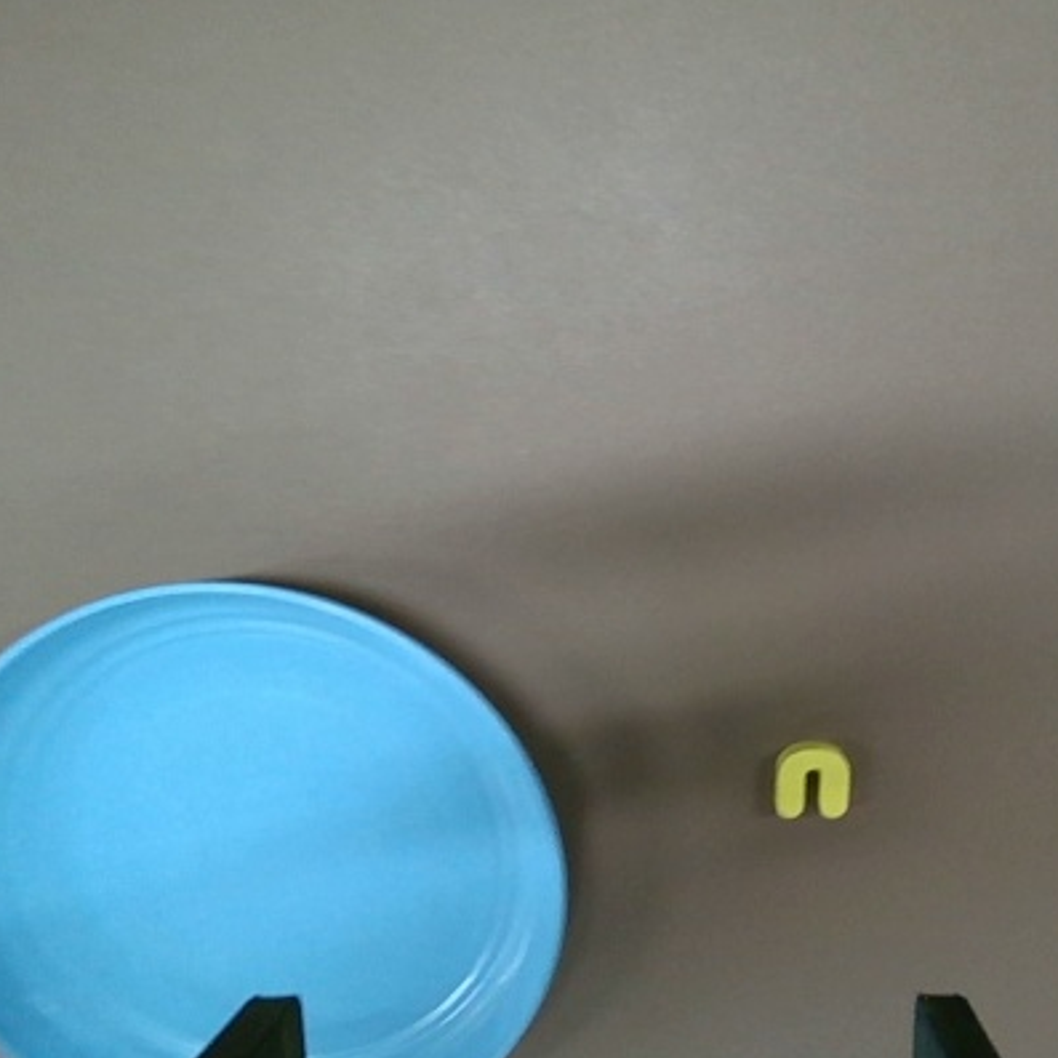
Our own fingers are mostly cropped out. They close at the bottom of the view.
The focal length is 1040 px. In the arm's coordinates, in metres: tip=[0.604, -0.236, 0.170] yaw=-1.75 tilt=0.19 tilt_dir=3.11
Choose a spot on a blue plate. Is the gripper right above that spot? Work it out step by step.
Blue plate: at (209, 795)
Going straight down, the gripper lands at: (628, 673)
Gap right in the picture ≈ -0.135 m
Gap up in the picture ≈ -0.035 m
Picture right, in the arm's axes = (cos(yaw), sin(yaw)) = (cos(-1.75), sin(-1.75)) = (-0.178, -0.984)
Picture up, in the arm's axes = (-sin(yaw), cos(yaw)) = (0.984, -0.178)
Move = gap right * picture right + gap up * picture up = -0.135 * (-0.178, -0.984) + (-0.035) * (0.984, -0.178) = (-0.010, 0.139) m
Target = tip + move = (0.604, -0.236) + (-0.010, 0.139) = (0.594, -0.097) m
Length of the move = sqrt((-0.010)^2 + 0.139^2) = 0.139 m
Lined up (within 0.02 m)? 0.139 >= 0.02, so no
